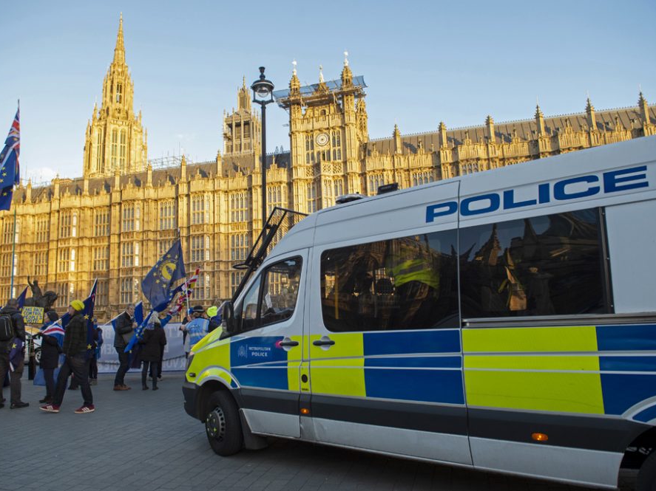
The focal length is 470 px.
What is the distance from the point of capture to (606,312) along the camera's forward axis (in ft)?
11.2

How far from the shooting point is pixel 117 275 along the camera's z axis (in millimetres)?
45505

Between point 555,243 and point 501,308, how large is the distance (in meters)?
0.66

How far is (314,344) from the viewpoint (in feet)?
16.3

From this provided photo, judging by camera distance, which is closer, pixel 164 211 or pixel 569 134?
pixel 569 134

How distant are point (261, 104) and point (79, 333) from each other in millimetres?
7396

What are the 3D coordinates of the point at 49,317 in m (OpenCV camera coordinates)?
(-6.62, 1.72, 10.96)

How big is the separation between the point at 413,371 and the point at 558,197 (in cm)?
192

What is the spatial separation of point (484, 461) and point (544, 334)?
1.17 meters

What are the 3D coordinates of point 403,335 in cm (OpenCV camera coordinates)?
(69, 83, 435)

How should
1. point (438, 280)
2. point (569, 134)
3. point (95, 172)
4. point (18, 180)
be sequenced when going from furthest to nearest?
point (95, 172)
point (569, 134)
point (18, 180)
point (438, 280)

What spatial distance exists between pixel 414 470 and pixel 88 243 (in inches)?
1981

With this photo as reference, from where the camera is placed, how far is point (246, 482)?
15.4ft

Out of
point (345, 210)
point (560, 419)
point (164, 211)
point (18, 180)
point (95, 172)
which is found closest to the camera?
point (560, 419)

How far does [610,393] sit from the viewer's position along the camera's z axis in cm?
334

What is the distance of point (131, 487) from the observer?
4585mm

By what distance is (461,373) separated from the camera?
398 centimetres

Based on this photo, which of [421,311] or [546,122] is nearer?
[421,311]

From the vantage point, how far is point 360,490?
4429mm

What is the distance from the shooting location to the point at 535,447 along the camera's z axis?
361 centimetres

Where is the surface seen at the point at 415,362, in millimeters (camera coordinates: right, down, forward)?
(787, 1062, 4259)

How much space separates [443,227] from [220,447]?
3.78m

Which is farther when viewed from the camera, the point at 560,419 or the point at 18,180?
the point at 18,180
